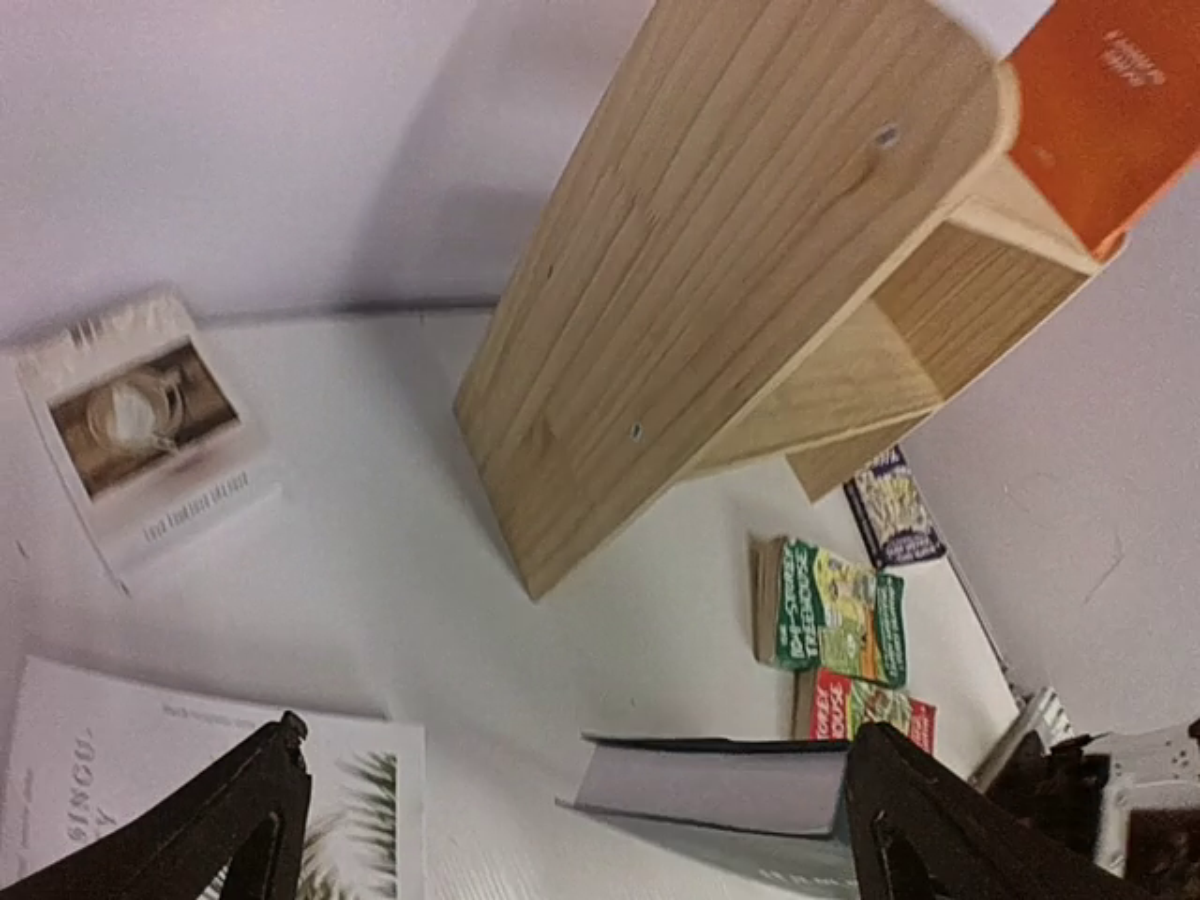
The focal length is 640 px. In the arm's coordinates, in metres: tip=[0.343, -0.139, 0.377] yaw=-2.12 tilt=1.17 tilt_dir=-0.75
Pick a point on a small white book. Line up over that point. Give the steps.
Small white book: at (152, 441)
Spot straight below the gripper: (360, 834)
Gap right in the image ≈ -0.204 m
Gap up in the image ≈ 0.232 m
Image right, in the arm's axes = (cos(yaw), sin(yaw)) = (cos(-2.12), sin(-2.12)) = (-0.522, -0.853)
Image up, in the arm's axes = (-sin(yaw), cos(yaw)) = (0.853, -0.522)
Move = gap right · image right + gap up · image up = -0.204 · (-0.522, -0.853) + 0.232 · (0.853, -0.522) = (0.304, 0.053) m
Target = tip + move = (0.343, -0.139) + (0.304, 0.053) = (0.647, -0.086) m
Length of the move = √(0.304² + 0.053²) = 0.309 m
Already lined up (within 0.02 m)? 0.309 ≥ 0.02, so no
